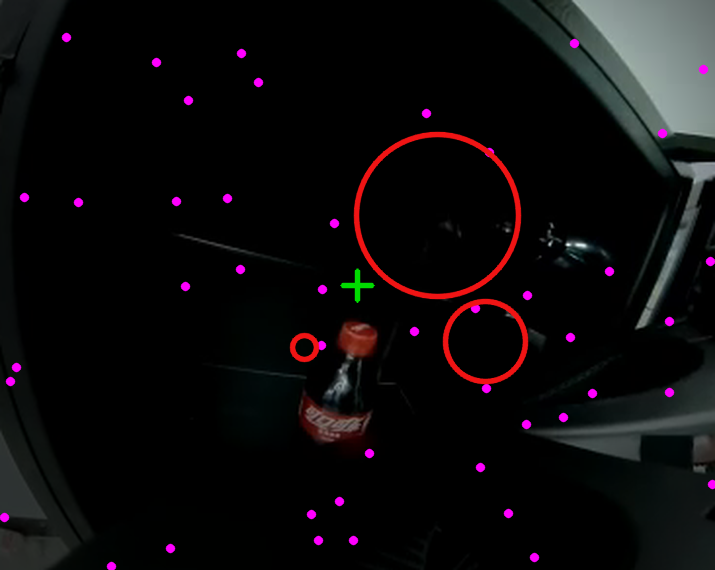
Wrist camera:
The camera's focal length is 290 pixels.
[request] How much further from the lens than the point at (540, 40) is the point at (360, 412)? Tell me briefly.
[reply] The point at (360, 412) is farther by 15.2 cm.
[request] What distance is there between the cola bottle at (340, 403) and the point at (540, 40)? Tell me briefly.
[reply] Somewhere around 26.2 cm.
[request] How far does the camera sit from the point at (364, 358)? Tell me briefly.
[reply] Roughly 23.6 cm.
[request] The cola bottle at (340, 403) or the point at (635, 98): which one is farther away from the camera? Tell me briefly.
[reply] The cola bottle at (340, 403) sits farther back.
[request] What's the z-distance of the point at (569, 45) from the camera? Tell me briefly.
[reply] Its depth is about 8.5 cm.
